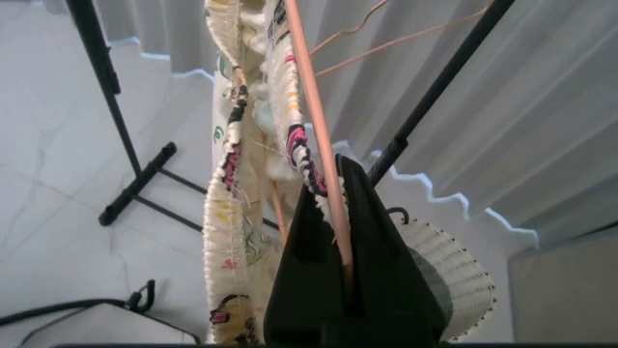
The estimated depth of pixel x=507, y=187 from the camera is 1.3 meters.
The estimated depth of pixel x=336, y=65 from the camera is 1.2 meters.
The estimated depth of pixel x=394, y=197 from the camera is 1.4 meters.
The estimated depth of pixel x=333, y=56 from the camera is 1.2 meters.
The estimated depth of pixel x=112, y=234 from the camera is 1.1 meters.
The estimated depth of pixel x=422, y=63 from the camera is 1.0 meters.
